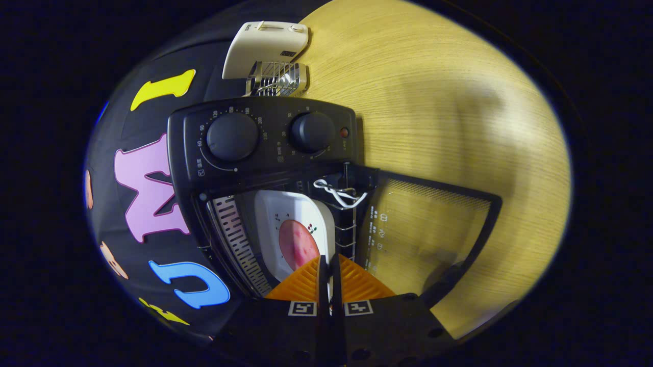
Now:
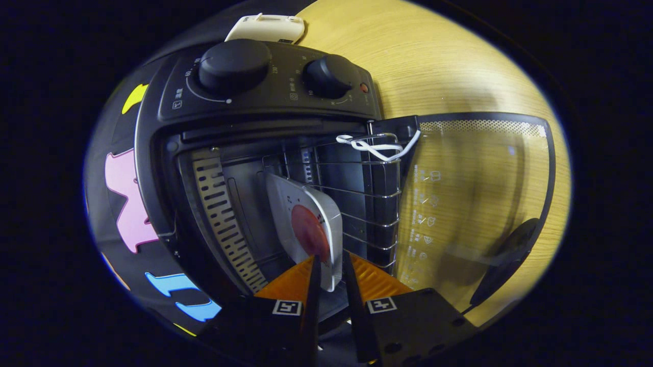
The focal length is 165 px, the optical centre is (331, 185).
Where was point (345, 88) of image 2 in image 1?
[320, 145]
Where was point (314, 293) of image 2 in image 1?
on the gripper
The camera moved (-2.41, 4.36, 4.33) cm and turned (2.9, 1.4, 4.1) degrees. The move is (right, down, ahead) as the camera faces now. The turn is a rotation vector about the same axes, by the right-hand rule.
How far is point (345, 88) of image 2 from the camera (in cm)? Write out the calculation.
Same point in image 1: (320, 145)
Lens distortion: too large to triangulate
Depth by eye ~ 9.1 cm
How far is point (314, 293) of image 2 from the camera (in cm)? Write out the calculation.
Same point in image 1: it moves with the camera, so can't triangulate
Depth by eye ~ 7.5 cm
